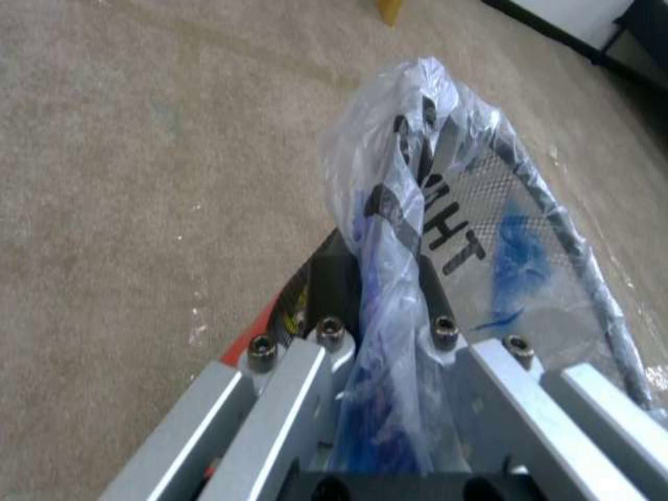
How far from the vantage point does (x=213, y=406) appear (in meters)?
0.07

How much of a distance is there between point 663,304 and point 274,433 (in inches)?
52.19

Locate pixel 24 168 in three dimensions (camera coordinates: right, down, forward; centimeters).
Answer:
(-39.1, -7.7, 42.3)

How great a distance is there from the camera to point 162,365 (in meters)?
0.39

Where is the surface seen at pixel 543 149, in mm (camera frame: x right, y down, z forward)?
(692, -248, 1112)

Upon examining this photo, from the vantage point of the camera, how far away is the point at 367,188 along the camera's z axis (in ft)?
0.40

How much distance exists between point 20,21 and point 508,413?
740mm

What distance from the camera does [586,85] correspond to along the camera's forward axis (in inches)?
66.47

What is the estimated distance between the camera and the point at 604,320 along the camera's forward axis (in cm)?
18.4

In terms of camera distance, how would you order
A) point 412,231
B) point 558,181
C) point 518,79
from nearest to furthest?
point 412,231 < point 558,181 < point 518,79

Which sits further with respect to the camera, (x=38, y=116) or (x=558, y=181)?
(x=558, y=181)

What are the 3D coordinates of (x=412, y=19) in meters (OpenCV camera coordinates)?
(0.270, -0.590, 1.149)

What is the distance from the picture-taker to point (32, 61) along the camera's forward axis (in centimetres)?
49.2

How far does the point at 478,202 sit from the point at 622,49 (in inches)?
97.90

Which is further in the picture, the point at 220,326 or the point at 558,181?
the point at 558,181

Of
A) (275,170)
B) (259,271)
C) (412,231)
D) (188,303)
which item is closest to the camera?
(412,231)

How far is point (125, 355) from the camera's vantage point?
14.92 inches

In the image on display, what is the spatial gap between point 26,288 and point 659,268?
1541 millimetres

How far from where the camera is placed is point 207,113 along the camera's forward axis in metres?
0.58

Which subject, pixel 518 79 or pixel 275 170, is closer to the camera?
pixel 275 170

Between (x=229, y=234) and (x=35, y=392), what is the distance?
0.829 ft

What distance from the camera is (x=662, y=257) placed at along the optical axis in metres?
1.11

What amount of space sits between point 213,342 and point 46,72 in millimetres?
400
